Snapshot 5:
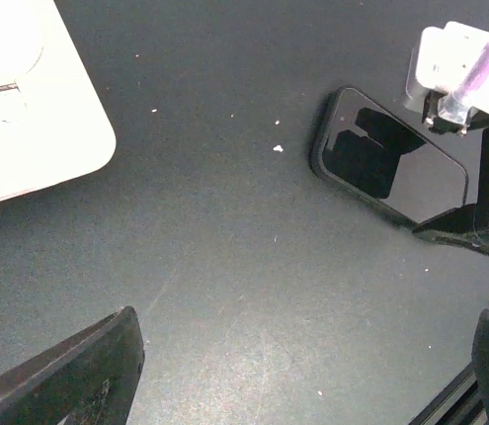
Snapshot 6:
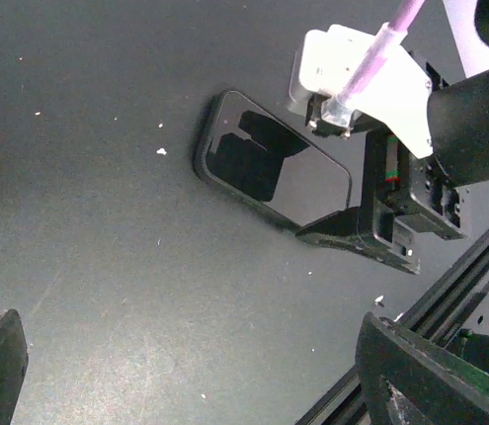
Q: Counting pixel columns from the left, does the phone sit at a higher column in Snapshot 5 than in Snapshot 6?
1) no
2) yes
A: 2
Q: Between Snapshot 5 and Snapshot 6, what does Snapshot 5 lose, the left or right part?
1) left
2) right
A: 2
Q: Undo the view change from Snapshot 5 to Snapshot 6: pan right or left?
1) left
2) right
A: 1
